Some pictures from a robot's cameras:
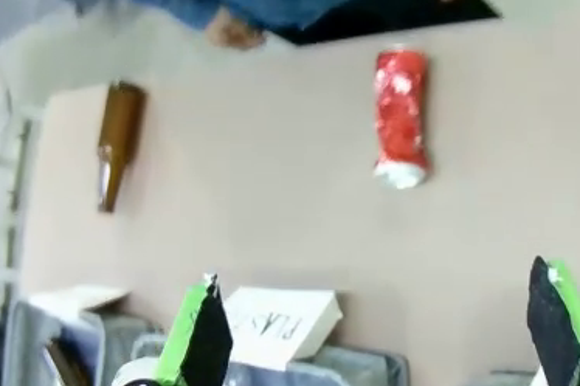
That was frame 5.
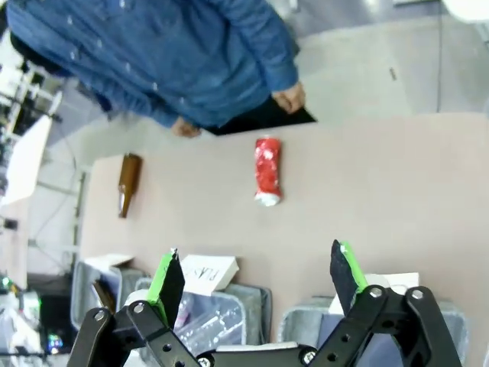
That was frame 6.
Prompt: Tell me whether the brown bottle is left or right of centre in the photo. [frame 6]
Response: Left.

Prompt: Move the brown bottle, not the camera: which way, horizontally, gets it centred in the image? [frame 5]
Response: Right.

